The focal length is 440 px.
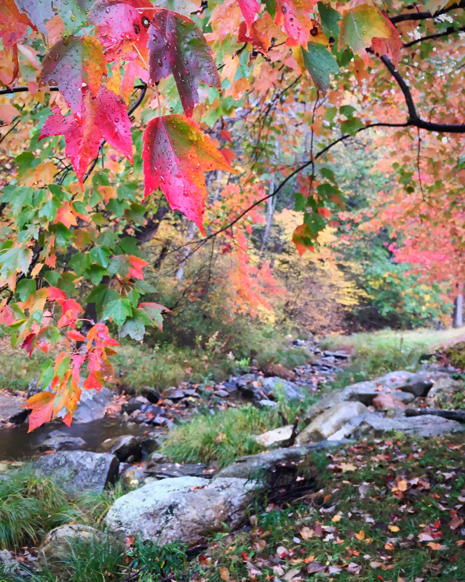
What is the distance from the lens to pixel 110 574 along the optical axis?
2.85m

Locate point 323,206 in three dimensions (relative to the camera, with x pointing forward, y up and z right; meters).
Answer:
(2.66, 0.51, 0.55)

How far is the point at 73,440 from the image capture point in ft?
21.1

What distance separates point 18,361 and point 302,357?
24.6ft

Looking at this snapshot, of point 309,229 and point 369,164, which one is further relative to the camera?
point 369,164

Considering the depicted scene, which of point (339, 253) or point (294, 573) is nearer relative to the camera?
point (294, 573)

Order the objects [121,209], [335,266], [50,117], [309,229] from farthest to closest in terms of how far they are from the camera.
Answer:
1. [335,266]
2. [309,229]
3. [121,209]
4. [50,117]

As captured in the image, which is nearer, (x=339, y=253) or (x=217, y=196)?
(x=217, y=196)

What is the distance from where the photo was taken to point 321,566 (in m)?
2.53

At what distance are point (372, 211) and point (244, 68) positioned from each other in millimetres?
8293

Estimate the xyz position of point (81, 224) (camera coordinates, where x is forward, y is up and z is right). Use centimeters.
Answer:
(297, 44, -101)

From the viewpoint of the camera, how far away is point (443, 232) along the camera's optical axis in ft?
27.2

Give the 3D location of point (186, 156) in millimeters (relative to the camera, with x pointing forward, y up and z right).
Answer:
(790, 240, -81)

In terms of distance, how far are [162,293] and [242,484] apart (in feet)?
24.4

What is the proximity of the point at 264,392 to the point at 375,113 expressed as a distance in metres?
5.89

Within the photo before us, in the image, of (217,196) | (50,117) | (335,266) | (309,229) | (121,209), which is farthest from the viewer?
(335,266)

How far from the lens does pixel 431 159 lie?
400cm

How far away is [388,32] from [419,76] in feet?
14.4

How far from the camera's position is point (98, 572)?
282 cm

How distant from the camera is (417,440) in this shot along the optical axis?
162 inches

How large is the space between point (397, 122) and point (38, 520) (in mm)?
6651

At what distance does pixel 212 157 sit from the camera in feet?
2.59

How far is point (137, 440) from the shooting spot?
21.5ft
